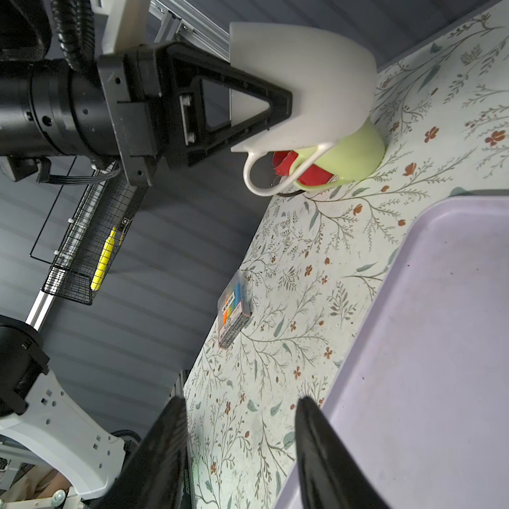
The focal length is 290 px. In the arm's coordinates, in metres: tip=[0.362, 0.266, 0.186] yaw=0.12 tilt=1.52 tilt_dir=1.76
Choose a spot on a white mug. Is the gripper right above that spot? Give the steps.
White mug: at (303, 88)
Going straight down, the gripper lands: below the picture
Gap right in the picture: about 0.089 m
Gap up in the picture: about 0.160 m
Picture right, in the arm's axes = (cos(yaw), sin(yaw)) = (cos(0.12), sin(0.12)) = (0.993, 0.120)
Picture up, in the arm's axes = (-sin(yaw), cos(yaw)) = (-0.120, 0.993)
Move = gap right * picture right + gap up * picture up = 0.089 * (0.993, 0.120) + 0.160 * (-0.120, 0.993) = (0.069, 0.170) m
New position = tip + move = (0.362, 0.266) + (0.069, 0.170) = (0.431, 0.436) m
Distance to move = sqrt(0.069^2 + 0.170^2) = 0.183 m
Lined up (within 0.02 m)? 0.183 >= 0.02, so no
